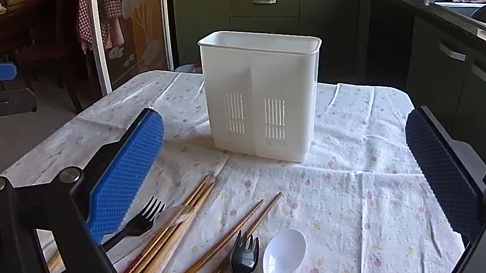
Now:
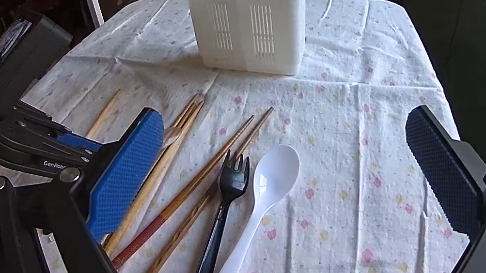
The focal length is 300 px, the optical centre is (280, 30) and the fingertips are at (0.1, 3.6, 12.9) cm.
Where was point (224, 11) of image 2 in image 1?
[239, 100]
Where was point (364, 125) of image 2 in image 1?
[367, 211]
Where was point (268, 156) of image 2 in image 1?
[276, 238]
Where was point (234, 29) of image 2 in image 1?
[248, 117]
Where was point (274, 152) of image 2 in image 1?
[282, 235]
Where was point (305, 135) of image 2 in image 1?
[311, 220]
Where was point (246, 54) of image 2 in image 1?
[257, 141]
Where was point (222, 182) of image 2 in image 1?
[233, 259]
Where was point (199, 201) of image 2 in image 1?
out of view
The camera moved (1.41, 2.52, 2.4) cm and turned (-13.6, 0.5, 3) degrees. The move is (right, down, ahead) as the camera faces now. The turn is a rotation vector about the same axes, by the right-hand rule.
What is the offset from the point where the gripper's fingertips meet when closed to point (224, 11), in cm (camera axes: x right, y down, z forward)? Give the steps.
In image 1: (239, 100)
Lens distortion: too large to triangulate
Estimated depth ≈ 34.5 cm
Right of the camera ≈ -6.6 cm
Down from the camera ≈ -2.2 cm
From the fingertips = (right, down, depth) − fingertips = (-6.6, -2.2, 34.5) − (0.1, 3.6, 12.9) = (-6.7, -5.8, 21.6) cm
Between the fingers? no
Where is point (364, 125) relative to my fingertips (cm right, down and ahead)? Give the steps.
In image 1: (367, 211)
Lens distortion: too large to triangulate
Estimated depth ≈ 29.2 cm
Right of the camera ≈ 8.7 cm
Down from the camera ≈ 9.9 cm
From the fingertips = (right, down, depth) − fingertips = (8.7, 9.9, 29.2) − (0.1, 3.6, 12.9) = (8.6, 6.3, 16.3) cm
Between the fingers? no
